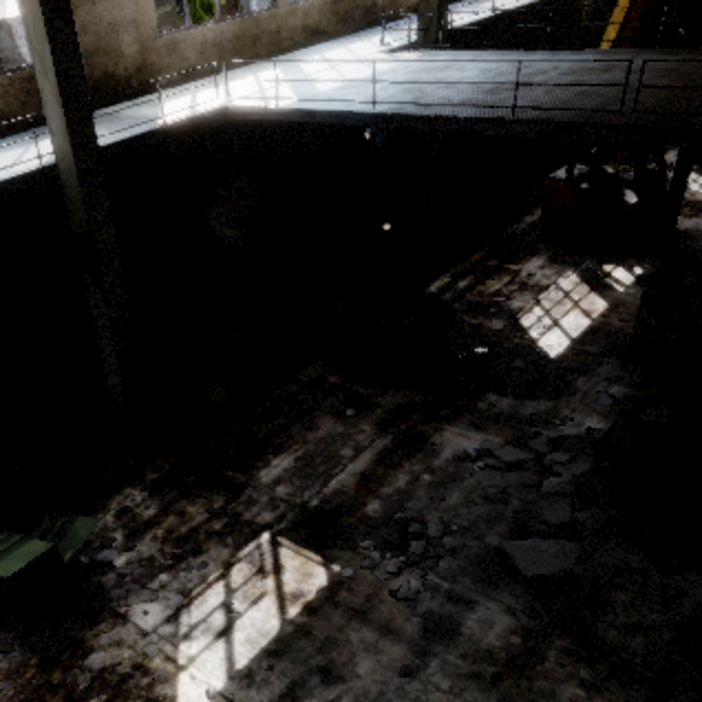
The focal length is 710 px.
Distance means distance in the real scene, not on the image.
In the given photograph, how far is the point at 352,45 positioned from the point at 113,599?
1447cm

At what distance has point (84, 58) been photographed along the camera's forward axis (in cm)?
1326

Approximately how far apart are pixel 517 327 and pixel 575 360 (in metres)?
1.47

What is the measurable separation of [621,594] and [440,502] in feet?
7.89

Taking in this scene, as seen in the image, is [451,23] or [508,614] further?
[451,23]

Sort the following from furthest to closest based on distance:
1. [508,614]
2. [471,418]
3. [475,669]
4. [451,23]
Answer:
[451,23], [471,418], [508,614], [475,669]

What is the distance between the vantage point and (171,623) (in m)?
7.70

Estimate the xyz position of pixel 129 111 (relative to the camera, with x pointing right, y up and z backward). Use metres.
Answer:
(-4.14, 4.32, -13.35)

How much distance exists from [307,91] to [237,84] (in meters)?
2.05

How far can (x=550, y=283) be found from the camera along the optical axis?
15978mm

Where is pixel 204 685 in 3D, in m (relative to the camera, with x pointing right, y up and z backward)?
(-1.54, -3.58, -6.97)

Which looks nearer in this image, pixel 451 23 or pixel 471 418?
pixel 471 418

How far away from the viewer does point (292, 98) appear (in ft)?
40.5

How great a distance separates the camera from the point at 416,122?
37.5 ft

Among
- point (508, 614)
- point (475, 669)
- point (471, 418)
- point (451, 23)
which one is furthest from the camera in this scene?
point (451, 23)

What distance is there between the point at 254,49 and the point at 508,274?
7.51 metres

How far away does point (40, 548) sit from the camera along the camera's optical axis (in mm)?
7599

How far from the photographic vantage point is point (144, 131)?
11.7 metres

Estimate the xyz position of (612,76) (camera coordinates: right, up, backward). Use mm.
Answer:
(3716, 3933, -12452)

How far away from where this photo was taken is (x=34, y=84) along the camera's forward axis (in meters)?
12.5

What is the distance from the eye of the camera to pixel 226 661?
7.26 metres

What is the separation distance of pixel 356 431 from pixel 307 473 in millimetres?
1291
